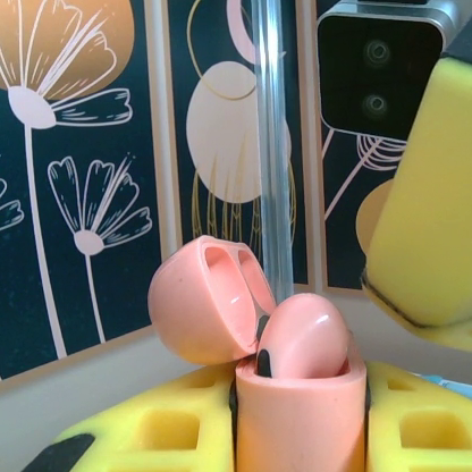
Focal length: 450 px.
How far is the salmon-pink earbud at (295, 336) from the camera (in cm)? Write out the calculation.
True span ≈ 1.5 cm
Edges: (261, 336), (350, 336)
Apparent span = 350 - 261 = 89 px
Depth = focal length · true span / apparent span = 450 · 1.5 / 89 = 7.6 cm
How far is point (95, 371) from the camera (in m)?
0.577
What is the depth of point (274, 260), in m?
0.889
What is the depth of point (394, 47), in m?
0.139
